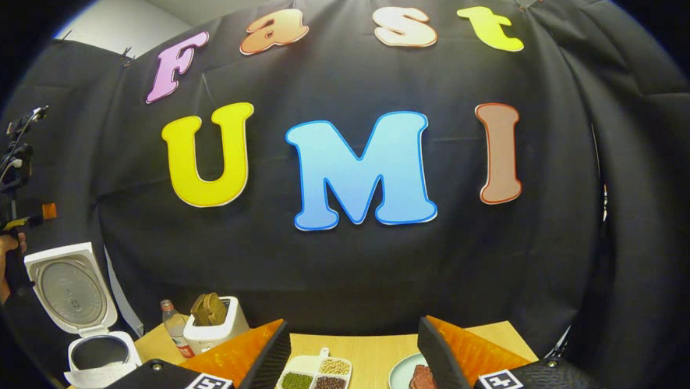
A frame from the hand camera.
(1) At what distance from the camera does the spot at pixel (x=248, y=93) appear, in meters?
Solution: 0.616 m
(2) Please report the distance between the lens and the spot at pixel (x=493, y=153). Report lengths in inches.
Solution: 21.9 in
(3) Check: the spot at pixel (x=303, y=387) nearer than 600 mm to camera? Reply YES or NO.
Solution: YES
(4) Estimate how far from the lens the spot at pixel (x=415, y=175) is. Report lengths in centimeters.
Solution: 57.7 cm
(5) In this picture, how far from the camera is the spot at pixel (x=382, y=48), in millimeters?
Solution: 583 mm
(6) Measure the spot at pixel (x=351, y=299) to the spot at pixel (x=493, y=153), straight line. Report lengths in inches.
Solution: 22.4 in
